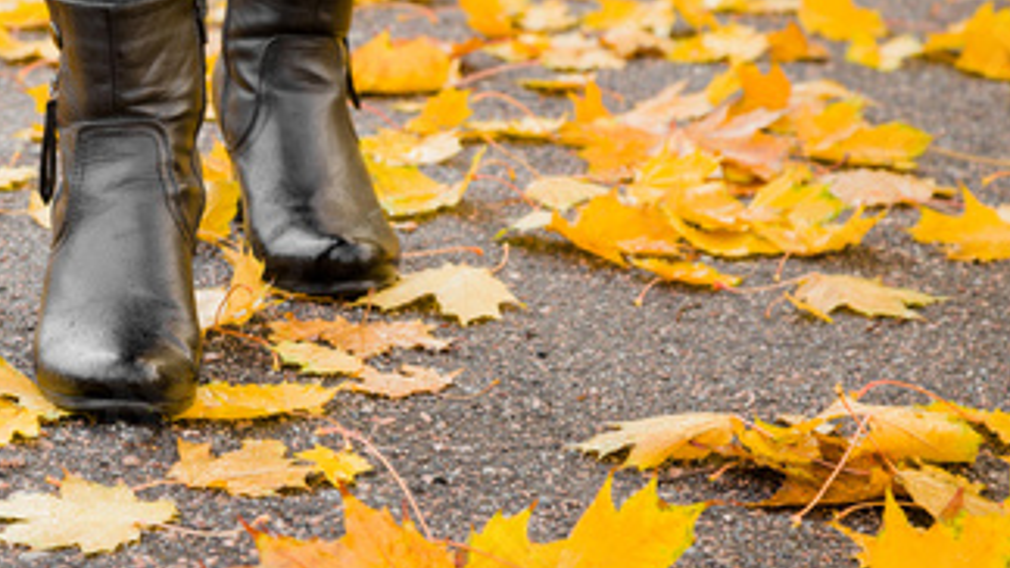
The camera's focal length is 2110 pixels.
Q: is the boot shaft at (129, 60) thinner than 4.9 centimeters across
A: No
Q: is the black leather boot at (123, 207) thinner than 6 centimeters across
A: No
Q: Need the black leather boot at (123, 207)'s length.
A: 25 centimeters
Q: How far does the boot shaft at (129, 60) sit from the boot sole at (120, 407)?
A: 21 centimeters
